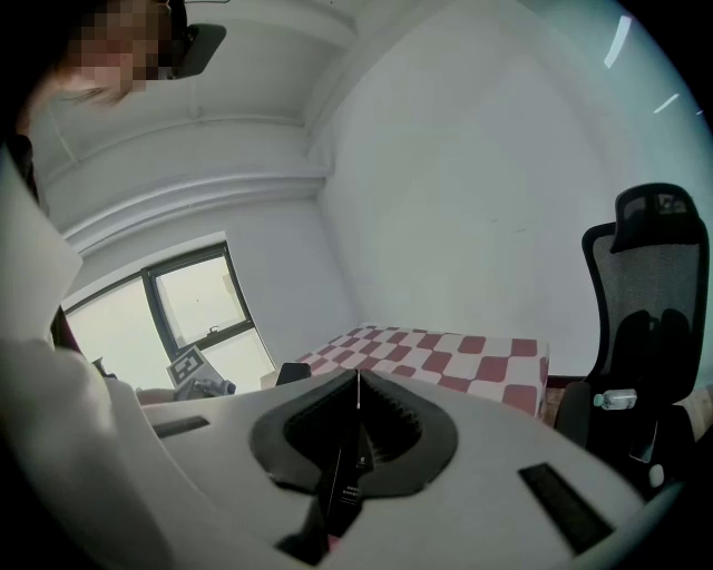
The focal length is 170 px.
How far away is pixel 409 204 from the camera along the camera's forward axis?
3.350 ft

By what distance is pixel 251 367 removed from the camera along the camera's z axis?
5.372 ft

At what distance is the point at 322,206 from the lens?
1755 millimetres

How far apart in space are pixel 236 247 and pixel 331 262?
39.38 inches

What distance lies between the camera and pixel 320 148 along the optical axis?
1441mm

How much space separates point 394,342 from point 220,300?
74.55 inches

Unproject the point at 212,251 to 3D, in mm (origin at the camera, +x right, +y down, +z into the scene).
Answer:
(-1557, -373, 1454)

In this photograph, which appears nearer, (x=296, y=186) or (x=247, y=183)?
(x=247, y=183)

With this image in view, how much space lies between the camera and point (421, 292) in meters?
1.189

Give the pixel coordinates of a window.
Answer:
[188, 300]

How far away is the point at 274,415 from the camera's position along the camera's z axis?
49 millimetres

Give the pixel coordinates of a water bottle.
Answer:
[616, 400]

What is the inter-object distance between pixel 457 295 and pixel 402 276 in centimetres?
43.3

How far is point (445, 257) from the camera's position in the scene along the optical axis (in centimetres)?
97.1

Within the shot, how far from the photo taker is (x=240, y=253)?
1401 millimetres

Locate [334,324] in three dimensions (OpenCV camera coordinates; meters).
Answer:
(-0.260, 0.438, 1.864)

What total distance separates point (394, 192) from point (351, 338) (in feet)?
3.247

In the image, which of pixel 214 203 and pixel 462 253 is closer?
pixel 462 253

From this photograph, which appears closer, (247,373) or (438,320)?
(438,320)

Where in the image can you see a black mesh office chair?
(652, 291)
